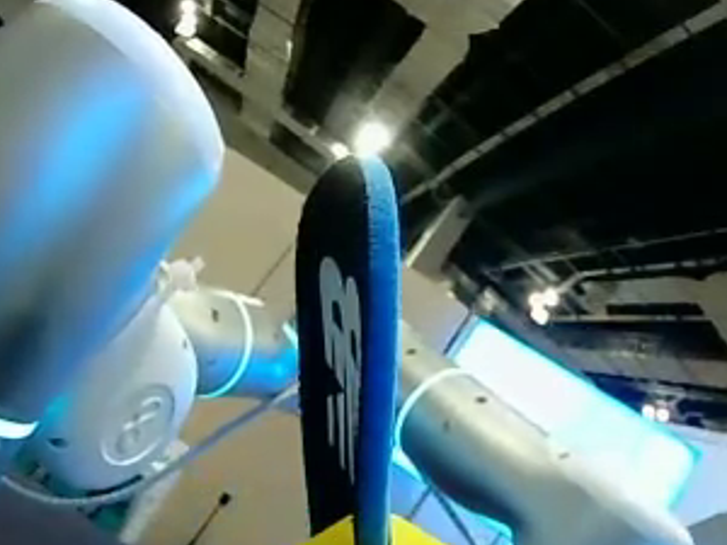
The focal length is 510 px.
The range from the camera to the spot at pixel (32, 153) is 10.2cm.
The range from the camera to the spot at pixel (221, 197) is 223.6cm.
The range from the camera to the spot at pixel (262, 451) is 196.5cm.
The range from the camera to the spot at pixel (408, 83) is 742.3cm.
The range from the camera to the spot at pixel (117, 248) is 12.5cm.
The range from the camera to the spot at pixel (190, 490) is 184.7cm.
